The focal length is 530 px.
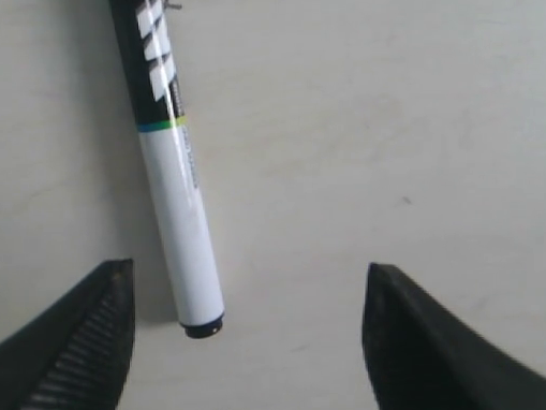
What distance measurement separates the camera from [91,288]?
0.10 m

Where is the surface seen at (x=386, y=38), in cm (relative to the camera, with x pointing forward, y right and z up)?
(16.9, 3.7, 5.4)

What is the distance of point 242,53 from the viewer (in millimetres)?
162

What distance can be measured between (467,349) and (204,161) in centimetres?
10.5

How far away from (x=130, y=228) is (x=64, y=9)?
7.0 cm

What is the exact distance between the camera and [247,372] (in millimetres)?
193

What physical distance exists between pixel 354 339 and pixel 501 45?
11.4 centimetres

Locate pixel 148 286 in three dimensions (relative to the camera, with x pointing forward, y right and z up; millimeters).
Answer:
(177, -42, -27)

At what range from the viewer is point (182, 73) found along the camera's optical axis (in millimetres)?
160

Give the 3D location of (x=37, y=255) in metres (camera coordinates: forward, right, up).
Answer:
(0.168, -0.075, -0.016)

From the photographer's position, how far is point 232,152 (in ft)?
0.56

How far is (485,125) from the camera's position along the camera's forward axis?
0.605ft

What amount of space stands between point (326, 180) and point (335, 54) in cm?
4.2

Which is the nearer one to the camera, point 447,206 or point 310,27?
point 310,27

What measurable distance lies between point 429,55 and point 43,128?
12.5 cm

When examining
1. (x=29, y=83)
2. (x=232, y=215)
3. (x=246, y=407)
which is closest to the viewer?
(x=29, y=83)

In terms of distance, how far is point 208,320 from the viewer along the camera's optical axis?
0.17 meters

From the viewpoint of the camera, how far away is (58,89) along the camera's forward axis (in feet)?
0.51

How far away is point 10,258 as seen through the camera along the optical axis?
6.54 inches

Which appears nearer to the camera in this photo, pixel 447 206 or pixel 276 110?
pixel 276 110

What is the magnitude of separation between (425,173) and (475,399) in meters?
0.12

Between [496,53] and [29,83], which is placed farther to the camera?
[496,53]

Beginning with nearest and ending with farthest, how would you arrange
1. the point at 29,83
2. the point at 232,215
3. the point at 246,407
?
1. the point at 29,83
2. the point at 232,215
3. the point at 246,407
